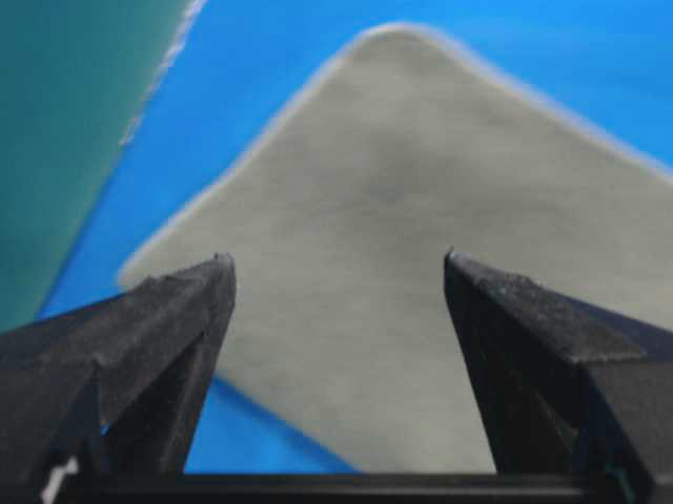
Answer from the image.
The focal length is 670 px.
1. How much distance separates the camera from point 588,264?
32.2 centimeters
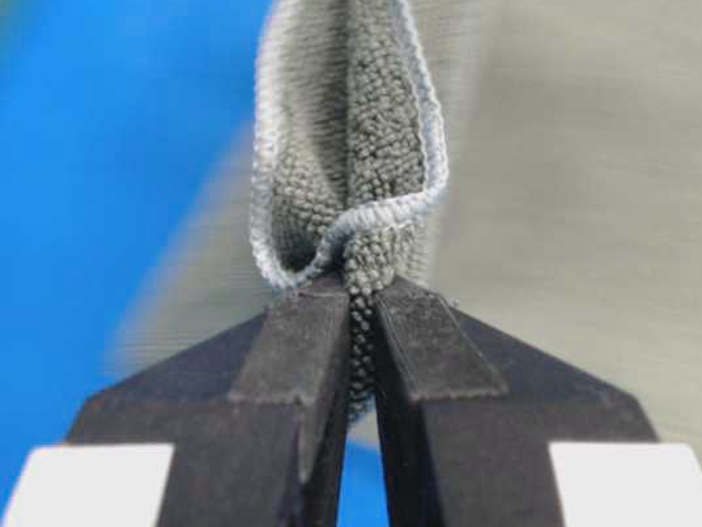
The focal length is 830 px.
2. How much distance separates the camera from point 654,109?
28.3 centimeters
